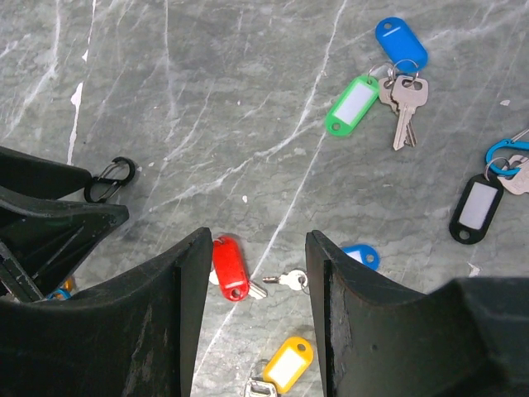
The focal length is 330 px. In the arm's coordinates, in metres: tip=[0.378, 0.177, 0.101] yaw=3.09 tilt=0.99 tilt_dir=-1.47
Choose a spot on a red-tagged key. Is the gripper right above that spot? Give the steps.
Red-tagged key: pixel (228, 262)
Spot straight below the gripper: (293, 230)
Error right in the picture ≈ -0.048 m
Error up in the picture ≈ -0.024 m
Picture right, in the arm's axes = (cos(yaw), sin(yaw)) = (cos(3.09), sin(3.09)) = (-0.999, 0.052)
Picture up, in the arm's axes = (-sin(yaw), cos(yaw)) = (-0.052, -0.999)
Move = error right * picture right + error up * picture up = -0.048 * (-0.999, 0.052) + (-0.024) * (-0.052, -0.999) = (0.049, 0.021) m
Goal = tip + move = (0.378, 0.177) + (0.049, 0.021) = (0.427, 0.198) m
Length of the move = sqrt(0.049^2 + 0.021^2) = 0.053 m
Lined up (within 0.02 m)? 0.053 >= 0.02, so no
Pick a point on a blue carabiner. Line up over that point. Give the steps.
Blue carabiner: pixel (507, 144)
Spot straight below the gripper: (293, 230)
Error right in the picture ≈ 0.141 m
Error up in the picture ≈ 0.056 m
Picture right, in the arm's axes = (cos(yaw), sin(yaw)) = (cos(3.09), sin(3.09)) = (-0.999, 0.052)
Picture up, in the arm's axes = (-sin(yaw), cos(yaw)) = (-0.052, -0.999)
Move = error right * picture right + error up * picture up = 0.141 * (-0.999, 0.052) + 0.056 * (-0.052, -0.999) = (-0.144, -0.049) m
Goal = tip + move = (0.378, 0.177) + (-0.144, -0.049) = (0.234, 0.128) m
Length of the move = sqrt((-0.144)^2 + (-0.049)^2) = 0.152 m
Lined up before moving (within 0.02 m)? 0.152 >= 0.02, so no
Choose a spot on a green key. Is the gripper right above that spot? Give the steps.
Green key: pixel (353, 103)
Spot straight below the gripper: (293, 230)
Error right in the picture ≈ 0.043 m
Error up in the picture ≈ 0.090 m
Picture right, in the arm's axes = (cos(yaw), sin(yaw)) = (cos(3.09), sin(3.09)) = (-0.999, 0.052)
Picture up, in the arm's axes = (-sin(yaw), cos(yaw)) = (-0.052, -0.999)
Move = error right * picture right + error up * picture up = 0.043 * (-0.999, 0.052) + 0.090 * (-0.052, -0.999) = (-0.048, -0.088) m
Goal = tip + move = (0.378, 0.177) + (-0.048, -0.088) = (0.330, 0.089) m
Length of the move = sqrt((-0.048)^2 + (-0.088)^2) = 0.100 m
Lined up (within 0.02 m)? 0.100 >= 0.02, so no
